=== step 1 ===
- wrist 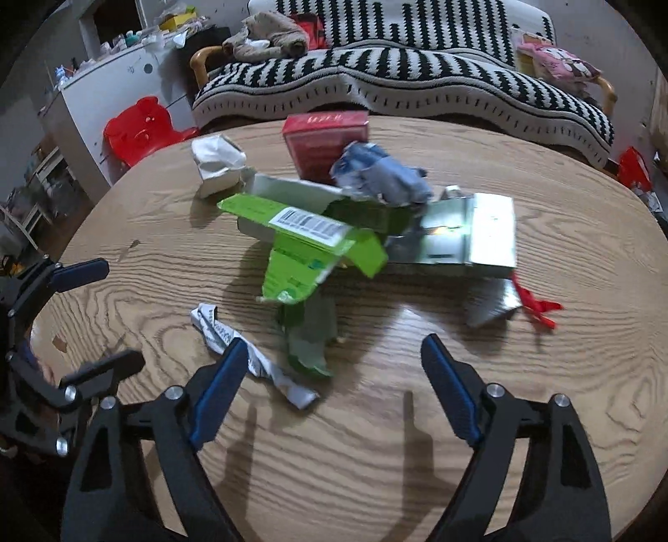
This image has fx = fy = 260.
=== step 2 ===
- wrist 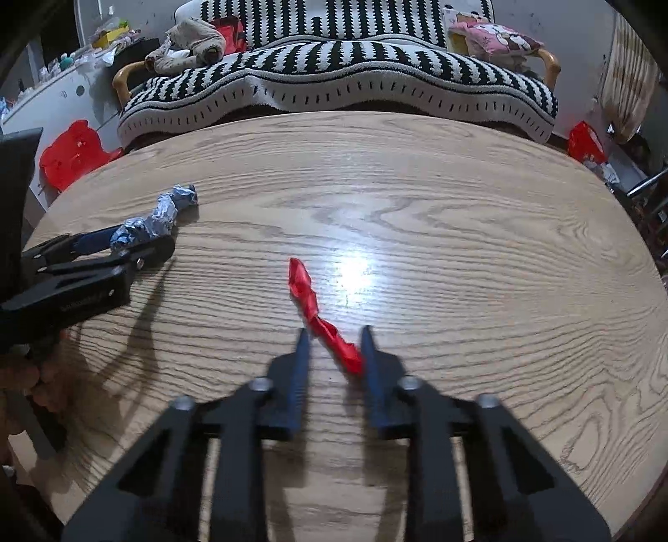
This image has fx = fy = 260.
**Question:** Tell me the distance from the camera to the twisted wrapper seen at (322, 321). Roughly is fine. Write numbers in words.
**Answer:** Thirteen centimetres.

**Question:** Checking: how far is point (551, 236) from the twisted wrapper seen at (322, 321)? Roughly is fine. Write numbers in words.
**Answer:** Twenty-one centimetres.

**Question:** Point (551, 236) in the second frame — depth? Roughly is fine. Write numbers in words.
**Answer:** Seventeen centimetres.

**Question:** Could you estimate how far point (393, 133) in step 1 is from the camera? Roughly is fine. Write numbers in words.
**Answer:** Thirty centimetres.

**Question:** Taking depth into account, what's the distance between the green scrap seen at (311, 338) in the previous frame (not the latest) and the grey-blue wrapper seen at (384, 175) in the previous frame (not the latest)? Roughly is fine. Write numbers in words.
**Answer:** Nine centimetres.

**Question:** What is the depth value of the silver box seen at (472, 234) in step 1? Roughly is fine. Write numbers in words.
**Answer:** Fourteen centimetres.

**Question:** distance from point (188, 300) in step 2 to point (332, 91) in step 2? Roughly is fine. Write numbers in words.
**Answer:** Seventy centimetres.

